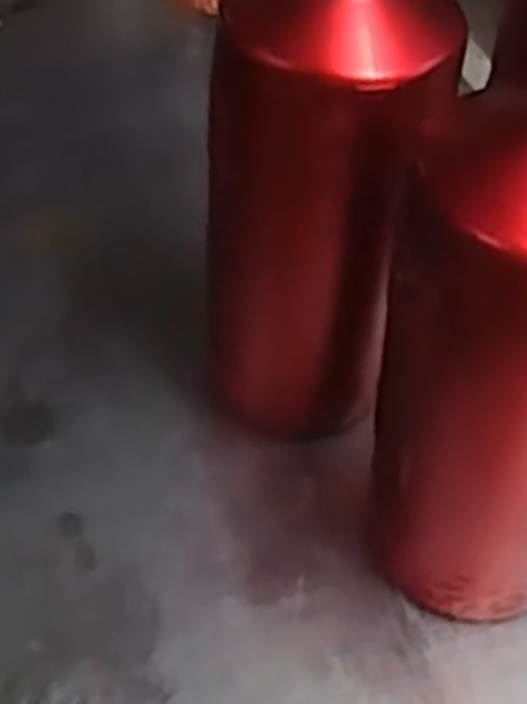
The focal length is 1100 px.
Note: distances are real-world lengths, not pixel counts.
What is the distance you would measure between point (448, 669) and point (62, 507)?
0.490ft

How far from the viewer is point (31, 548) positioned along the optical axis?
0.410m

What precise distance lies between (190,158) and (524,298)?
0.293 metres

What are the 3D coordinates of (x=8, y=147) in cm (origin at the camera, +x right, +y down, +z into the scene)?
(-13.4, -10.7, 57.0)

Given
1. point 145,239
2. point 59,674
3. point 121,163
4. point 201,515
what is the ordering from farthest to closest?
1. point 121,163
2. point 145,239
3. point 201,515
4. point 59,674

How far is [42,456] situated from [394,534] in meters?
0.137

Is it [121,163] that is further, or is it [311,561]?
[121,163]

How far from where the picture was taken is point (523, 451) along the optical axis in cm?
33.7

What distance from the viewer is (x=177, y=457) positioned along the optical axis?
1.432ft

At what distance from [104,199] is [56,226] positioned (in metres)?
0.028

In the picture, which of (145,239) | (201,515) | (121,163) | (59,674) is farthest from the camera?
(121,163)

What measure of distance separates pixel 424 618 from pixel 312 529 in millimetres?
51

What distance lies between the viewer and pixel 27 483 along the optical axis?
0.427 metres

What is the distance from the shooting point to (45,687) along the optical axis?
38.3 centimetres

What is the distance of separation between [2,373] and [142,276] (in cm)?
7.8

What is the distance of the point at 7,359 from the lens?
463 millimetres

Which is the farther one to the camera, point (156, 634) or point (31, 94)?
point (31, 94)

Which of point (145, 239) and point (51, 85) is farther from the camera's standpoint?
point (51, 85)

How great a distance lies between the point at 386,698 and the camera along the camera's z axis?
38.6cm

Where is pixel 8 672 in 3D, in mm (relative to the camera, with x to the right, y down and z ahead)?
(-86, 106, 385)

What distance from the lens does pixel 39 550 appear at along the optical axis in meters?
0.410

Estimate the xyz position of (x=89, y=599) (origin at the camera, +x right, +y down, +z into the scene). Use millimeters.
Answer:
(-61, 86, 400)

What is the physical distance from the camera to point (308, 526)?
16.79 inches
